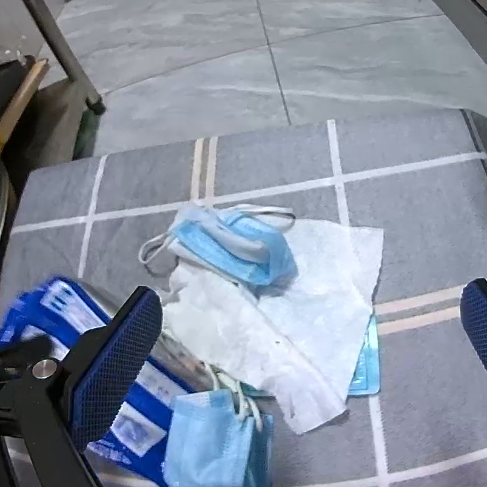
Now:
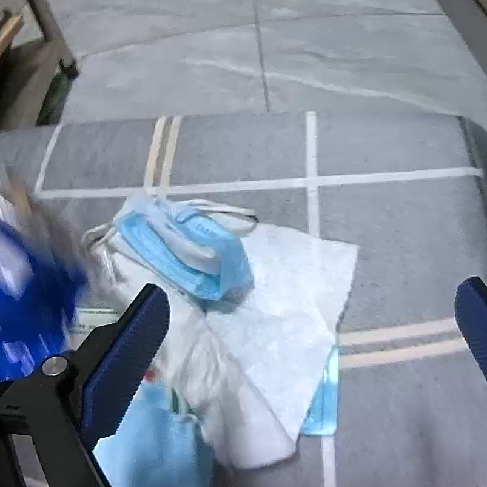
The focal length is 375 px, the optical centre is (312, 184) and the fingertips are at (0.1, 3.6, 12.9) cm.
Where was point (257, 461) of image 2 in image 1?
[313, 424]
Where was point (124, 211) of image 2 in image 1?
[177, 221]
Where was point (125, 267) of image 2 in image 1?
[184, 267]
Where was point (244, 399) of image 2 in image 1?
[297, 369]
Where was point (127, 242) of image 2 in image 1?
[184, 246]
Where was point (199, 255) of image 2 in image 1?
[250, 247]
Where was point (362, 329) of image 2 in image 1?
[395, 299]
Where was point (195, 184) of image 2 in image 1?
[237, 193]
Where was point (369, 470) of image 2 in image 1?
[413, 425]
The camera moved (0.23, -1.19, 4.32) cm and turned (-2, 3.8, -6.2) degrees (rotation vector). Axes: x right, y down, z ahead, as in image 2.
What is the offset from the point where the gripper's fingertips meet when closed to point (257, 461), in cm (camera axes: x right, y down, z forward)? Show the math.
Same point in image 1: (313, 424)
Lens distortion: too large to triangulate
Depth ≈ 17.6 cm
Right of the camera ≈ -3.3 cm
Down from the camera ≈ 16.5 cm
Offset = (right, down, depth) − fingertips = (-3.3, 16.5, 17.6) − (0.1, 3.6, 12.9) = (-3.4, 12.9, 4.7) cm
Is that point where the fingertips would close? no
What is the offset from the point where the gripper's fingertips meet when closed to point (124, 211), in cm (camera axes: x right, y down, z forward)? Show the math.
Same point in image 1: (177, 221)
Lens distortion: too large to triangulate
Depth ≈ 25.7 cm
Right of the camera ≈ -14.2 cm
Down from the camera ≈ 2.0 cm
Offset = (right, down, depth) − fingertips = (-14.2, 2.0, 25.7) − (0.1, 3.6, 12.9) = (-14.3, -1.6, 12.8) cm
Is that point where the fingertips would close? no
